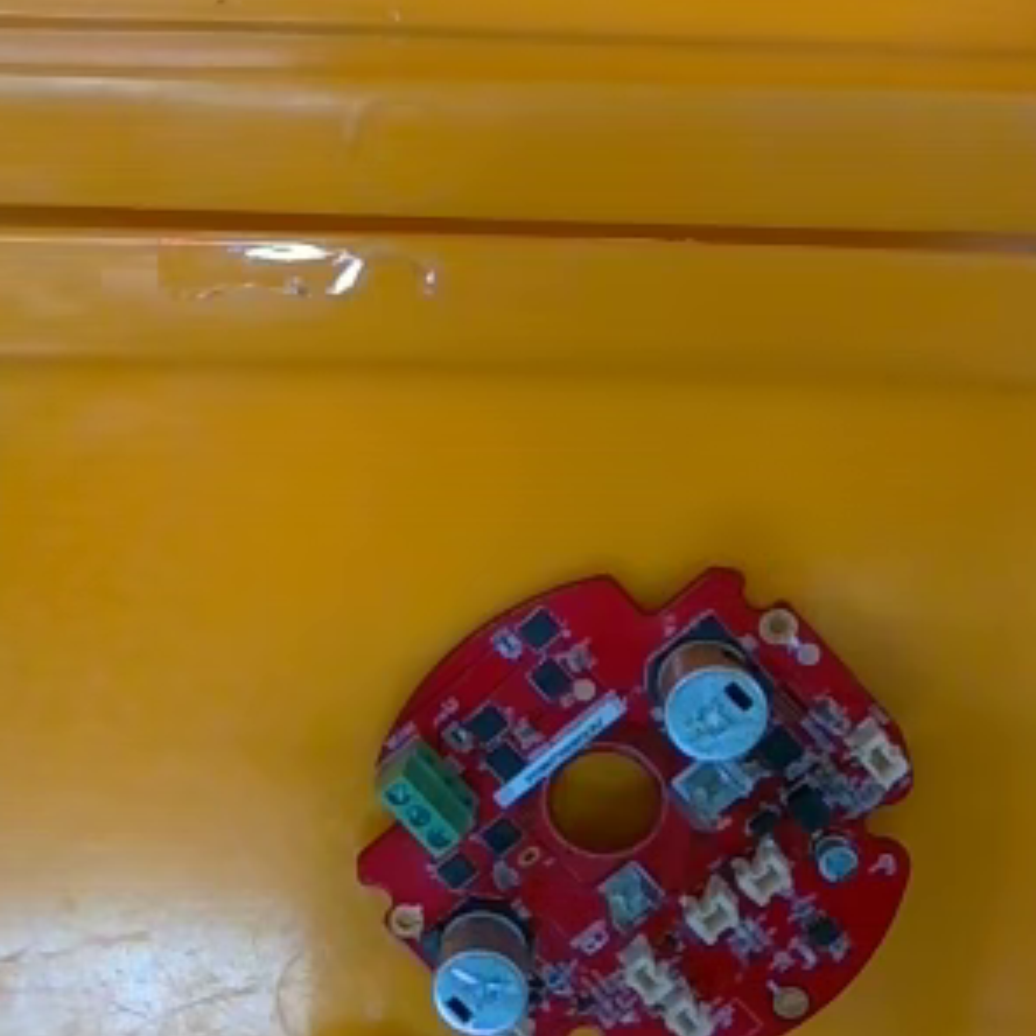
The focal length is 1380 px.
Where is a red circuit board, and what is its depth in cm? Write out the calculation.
Location: (729, 915)
Endpoints: (469, 637), (817, 1006)
Span in the image = sqrt((817 - 469)^2 + (1006 - 637)^2) = 507 px
Physical span ≈ 9.1 cm
Distance from the camera = focal length * physical span / span in the image = 1380 * 9.1 / 507 = 24.8 cm
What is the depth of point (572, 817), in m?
0.243
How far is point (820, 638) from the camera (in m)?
0.236
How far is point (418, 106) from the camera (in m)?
0.148
